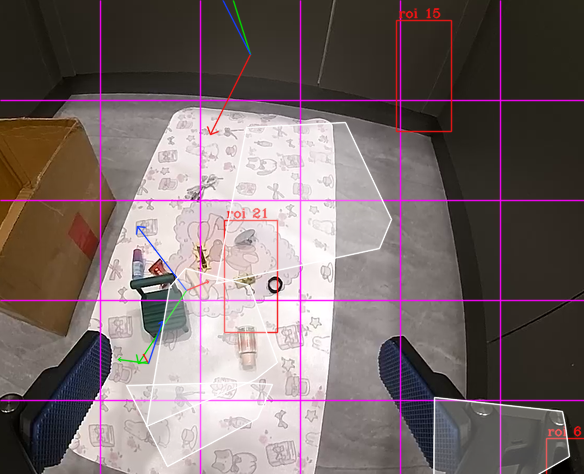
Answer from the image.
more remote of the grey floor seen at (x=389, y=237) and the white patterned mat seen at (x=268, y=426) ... The grey floor.
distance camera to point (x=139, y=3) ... 491 millimetres.
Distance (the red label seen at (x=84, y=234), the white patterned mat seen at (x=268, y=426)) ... 425 millimetres.
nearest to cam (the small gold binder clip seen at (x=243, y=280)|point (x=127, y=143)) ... The small gold binder clip seen at (x=243, y=280).
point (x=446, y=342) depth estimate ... 517 millimetres.
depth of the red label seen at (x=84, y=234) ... 451 millimetres.
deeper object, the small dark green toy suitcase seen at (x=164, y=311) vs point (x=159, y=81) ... Point (x=159, y=81).
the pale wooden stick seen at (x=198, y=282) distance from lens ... 500 millimetres.
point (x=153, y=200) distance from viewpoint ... 580 millimetres.
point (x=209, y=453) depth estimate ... 374 millimetres.
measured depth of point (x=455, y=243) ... 626 millimetres.
